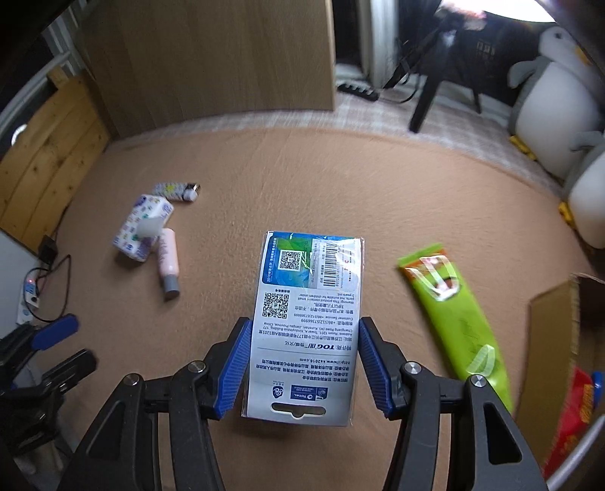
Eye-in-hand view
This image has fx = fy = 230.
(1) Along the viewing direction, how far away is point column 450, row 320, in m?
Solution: 0.141m
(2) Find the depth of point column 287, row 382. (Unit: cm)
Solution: 10.7cm
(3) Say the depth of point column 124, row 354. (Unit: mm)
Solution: 179mm
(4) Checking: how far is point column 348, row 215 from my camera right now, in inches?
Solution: 8.0in
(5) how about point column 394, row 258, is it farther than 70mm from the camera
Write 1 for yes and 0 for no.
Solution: 1
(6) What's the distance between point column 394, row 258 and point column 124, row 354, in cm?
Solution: 28.1cm
